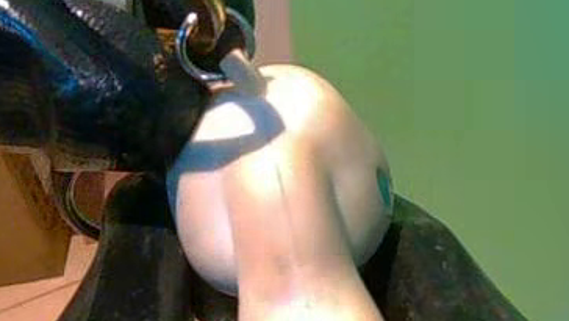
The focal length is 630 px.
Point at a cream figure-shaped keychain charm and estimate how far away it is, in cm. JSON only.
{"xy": [279, 182], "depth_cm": 6.7}
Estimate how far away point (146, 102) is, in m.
0.07
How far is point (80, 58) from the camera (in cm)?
7.2
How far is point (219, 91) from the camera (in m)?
0.07
